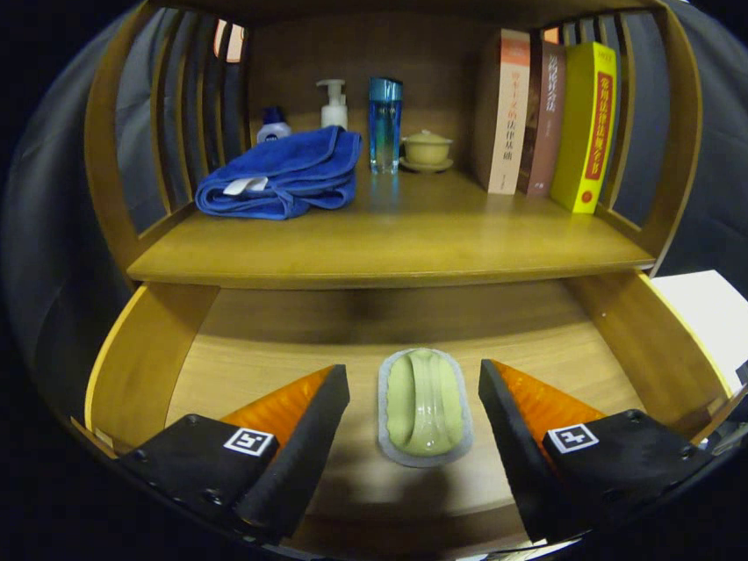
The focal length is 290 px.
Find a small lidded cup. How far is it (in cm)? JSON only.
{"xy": [426, 149], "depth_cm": 41.8}
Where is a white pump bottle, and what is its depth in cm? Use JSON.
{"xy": [334, 104], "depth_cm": 40.4}
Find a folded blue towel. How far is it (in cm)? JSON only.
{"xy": [280, 176], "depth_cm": 27.2}
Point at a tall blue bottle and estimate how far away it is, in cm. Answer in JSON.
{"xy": [384, 123], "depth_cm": 41.3}
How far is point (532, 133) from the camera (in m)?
0.342
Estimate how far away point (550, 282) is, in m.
0.396
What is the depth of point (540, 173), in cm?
36.8
